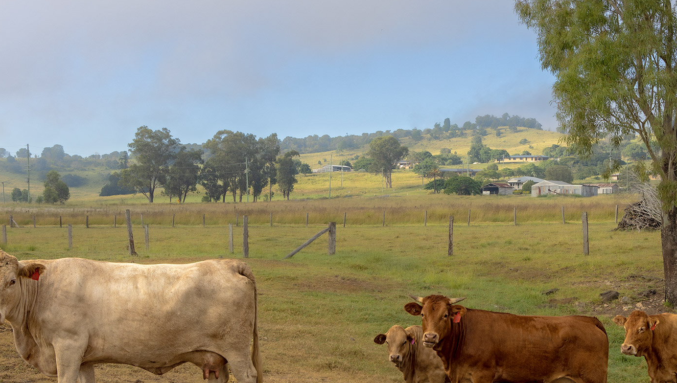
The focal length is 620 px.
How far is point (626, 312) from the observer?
15.7m

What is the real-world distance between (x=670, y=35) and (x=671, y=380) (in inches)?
394

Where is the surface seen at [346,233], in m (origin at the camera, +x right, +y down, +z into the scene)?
(0.48, 2.48, 36.56)

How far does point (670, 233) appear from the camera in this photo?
1648cm

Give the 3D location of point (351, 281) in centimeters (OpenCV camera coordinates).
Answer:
(39, 282, 1927)

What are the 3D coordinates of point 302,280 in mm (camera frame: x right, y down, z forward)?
(-1103, 2716, 18742)

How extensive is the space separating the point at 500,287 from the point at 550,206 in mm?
34821

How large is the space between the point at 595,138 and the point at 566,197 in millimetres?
65740

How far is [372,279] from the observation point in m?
19.9

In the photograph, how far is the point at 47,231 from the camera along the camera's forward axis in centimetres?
3997

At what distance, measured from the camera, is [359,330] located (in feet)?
45.0

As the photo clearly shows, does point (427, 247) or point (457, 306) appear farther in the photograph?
point (427, 247)

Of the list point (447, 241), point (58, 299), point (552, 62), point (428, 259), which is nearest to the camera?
point (58, 299)

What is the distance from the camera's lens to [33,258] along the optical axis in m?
24.2

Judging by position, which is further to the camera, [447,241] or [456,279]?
[447,241]

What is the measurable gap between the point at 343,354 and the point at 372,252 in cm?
1404

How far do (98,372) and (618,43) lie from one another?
13594 mm

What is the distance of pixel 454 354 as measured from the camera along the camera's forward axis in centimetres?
769

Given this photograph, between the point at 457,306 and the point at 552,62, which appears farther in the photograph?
the point at 552,62

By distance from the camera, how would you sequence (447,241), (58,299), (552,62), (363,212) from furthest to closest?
(363,212)
(447,241)
(552,62)
(58,299)

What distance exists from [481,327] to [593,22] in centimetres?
1150

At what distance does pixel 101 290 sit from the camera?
699 centimetres

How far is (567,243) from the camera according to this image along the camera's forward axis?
27378 millimetres
